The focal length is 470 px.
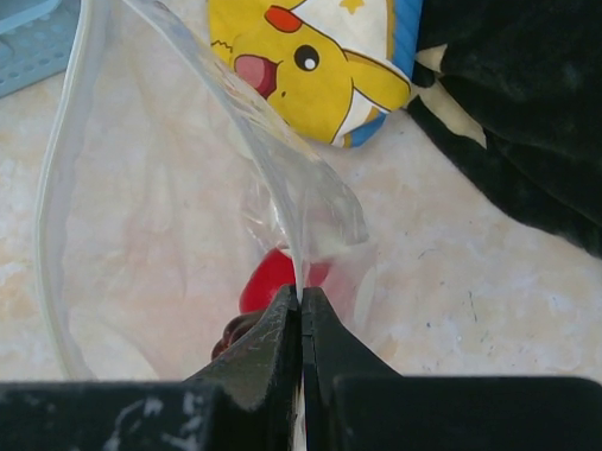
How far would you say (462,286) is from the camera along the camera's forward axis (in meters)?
0.371

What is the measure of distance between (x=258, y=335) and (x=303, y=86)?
282 mm

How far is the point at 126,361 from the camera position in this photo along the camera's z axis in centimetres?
39.3

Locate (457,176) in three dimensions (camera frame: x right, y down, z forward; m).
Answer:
(0.134, -0.042, 0.393)

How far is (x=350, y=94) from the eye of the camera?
341mm

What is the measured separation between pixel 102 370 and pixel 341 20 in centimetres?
33.6

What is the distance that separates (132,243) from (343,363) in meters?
0.369

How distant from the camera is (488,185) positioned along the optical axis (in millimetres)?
381

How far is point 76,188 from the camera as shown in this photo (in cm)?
43.5

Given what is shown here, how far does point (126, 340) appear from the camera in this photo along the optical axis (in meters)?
0.398

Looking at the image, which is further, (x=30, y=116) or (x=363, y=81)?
(x=30, y=116)

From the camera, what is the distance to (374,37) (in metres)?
0.325

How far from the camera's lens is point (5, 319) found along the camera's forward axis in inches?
15.47

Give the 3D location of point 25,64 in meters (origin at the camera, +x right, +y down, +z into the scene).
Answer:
(-0.238, -0.139, 0.407)

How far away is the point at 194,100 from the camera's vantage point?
44.4 cm

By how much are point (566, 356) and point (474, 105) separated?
21.1cm

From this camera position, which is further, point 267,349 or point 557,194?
point 557,194

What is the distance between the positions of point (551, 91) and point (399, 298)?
184 mm

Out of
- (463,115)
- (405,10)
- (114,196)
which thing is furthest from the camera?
(114,196)

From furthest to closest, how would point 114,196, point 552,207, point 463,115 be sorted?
point 114,196, point 463,115, point 552,207

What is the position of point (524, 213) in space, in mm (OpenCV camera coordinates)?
(181, -10, 371)

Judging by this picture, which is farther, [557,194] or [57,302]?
[57,302]

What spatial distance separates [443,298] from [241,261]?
170mm
